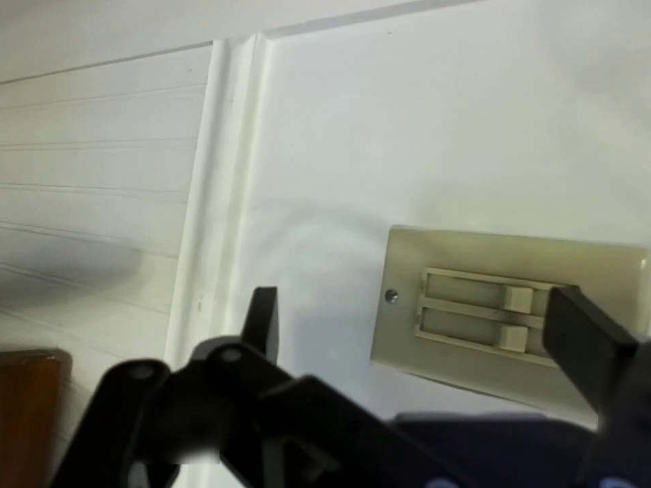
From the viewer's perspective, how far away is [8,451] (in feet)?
1.32

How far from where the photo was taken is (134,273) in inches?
16.13

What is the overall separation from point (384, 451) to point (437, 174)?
225mm

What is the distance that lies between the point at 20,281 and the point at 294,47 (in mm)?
375

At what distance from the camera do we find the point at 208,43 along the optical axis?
1.276 feet

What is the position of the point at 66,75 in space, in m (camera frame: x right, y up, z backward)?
(-0.262, 0.171, -0.501)

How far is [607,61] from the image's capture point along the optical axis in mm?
242

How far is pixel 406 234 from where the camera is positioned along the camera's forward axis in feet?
0.81

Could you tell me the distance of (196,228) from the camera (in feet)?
1.21

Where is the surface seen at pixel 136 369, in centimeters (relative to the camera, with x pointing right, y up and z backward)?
(-4.1, -2.7, -10.6)

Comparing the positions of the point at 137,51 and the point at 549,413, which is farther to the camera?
the point at 137,51

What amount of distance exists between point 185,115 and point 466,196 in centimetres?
23.7

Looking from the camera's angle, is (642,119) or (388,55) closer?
(642,119)

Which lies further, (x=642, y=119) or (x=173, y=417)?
(x=642, y=119)

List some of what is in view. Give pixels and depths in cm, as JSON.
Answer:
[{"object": "wall", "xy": [357, 135], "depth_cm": 31.6}, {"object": "cream switch plate", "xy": [514, 251], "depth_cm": 21.6}, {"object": "chair rail", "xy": [218, 175], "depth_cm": 36.5}]

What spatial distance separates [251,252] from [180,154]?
0.11 m

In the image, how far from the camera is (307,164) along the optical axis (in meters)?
0.34

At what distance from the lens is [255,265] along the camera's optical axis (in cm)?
34.9
